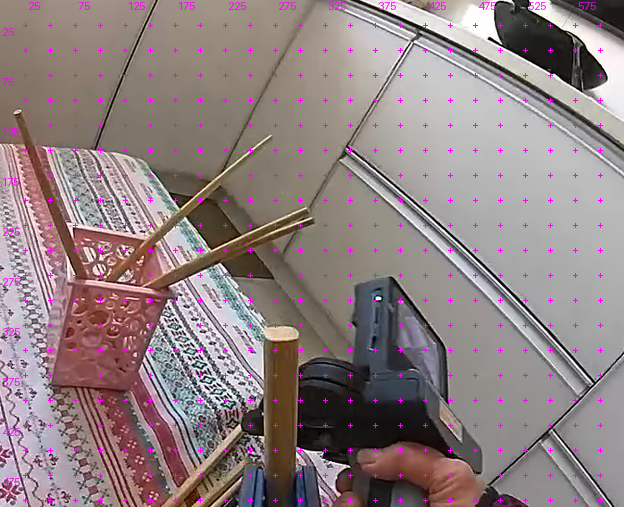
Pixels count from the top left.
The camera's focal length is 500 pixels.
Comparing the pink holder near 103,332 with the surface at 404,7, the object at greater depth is the surface at 404,7.
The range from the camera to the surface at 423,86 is 101.7 cm.
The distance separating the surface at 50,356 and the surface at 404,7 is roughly 103.1 cm.
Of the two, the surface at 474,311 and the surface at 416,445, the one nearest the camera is the surface at 416,445.
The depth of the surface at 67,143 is 114.8 cm.
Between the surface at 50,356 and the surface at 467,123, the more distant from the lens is the surface at 467,123.
